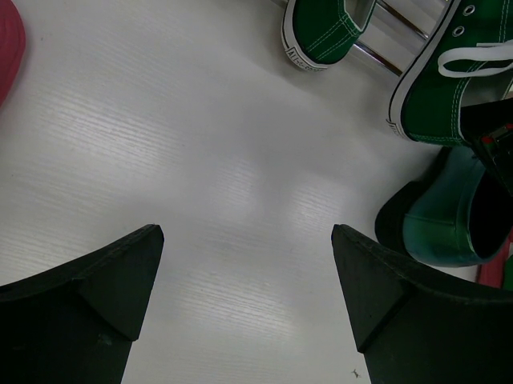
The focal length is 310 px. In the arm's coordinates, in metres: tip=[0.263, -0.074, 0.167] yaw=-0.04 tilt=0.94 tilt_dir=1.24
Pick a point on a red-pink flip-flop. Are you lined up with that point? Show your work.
Red-pink flip-flop: at (14, 46)
Going straight down, the gripper lands at: (191, 213)
Gap right in the image ≈ -0.131 m
Gap up in the image ≈ 0.129 m
Image right, in the arm's axes = (cos(yaw), sin(yaw)) = (cos(-0.04), sin(-0.04)) = (0.999, -0.040)
Image up, in the arm's axes = (-sin(yaw), cos(yaw)) = (0.040, 0.999)
Move = gap right × image right + gap up × image up = -0.131 × (0.999, -0.040) + 0.129 × (0.040, 0.999) = (-0.126, 0.134) m
New position = tip + move = (0.263, -0.074) + (-0.126, 0.134) = (0.137, 0.060) m
Length of the move = √((-0.126)² + 0.134²) = 0.184 m
Lined up (within 0.02 m)? 0.184 ≥ 0.02, so no
